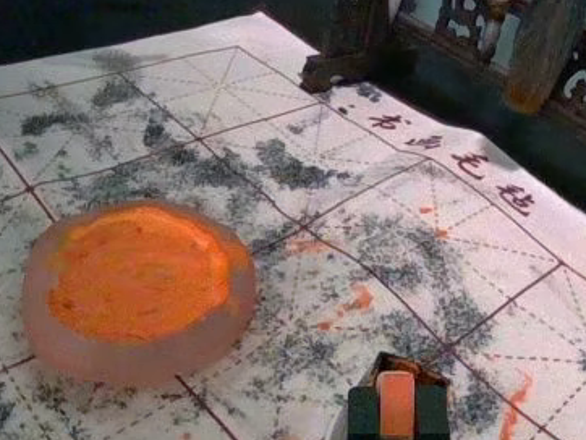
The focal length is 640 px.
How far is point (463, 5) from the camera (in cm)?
39.3
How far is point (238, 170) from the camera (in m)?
0.362
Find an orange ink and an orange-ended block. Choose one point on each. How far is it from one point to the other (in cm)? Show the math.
Orange ink: pixel (144, 272), depth ≈ 27.0 cm
Orange-ended block: pixel (395, 385), depth ≈ 15.4 cm
Offset across the image ≈ 10.2 cm
Depth offset = 27.0 - 15.4 = 11.6 cm
Total distance = √(offset across the image² + depth offset²) = √(10.2² + 11.6²) = 15.4 cm
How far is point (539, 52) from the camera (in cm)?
32.6
